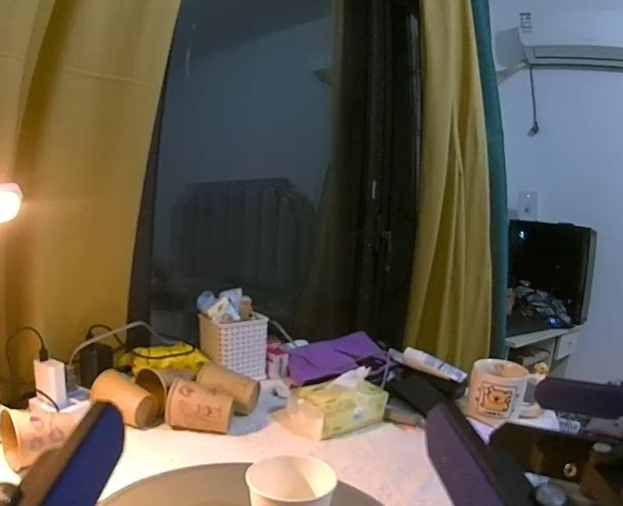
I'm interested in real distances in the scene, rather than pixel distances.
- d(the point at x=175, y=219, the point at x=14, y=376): 45 centimetres
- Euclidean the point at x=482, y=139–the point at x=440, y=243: 40 centimetres
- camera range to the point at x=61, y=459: 7 centimetres
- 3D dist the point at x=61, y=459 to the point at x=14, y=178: 55 centimetres
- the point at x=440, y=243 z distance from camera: 131 centimetres
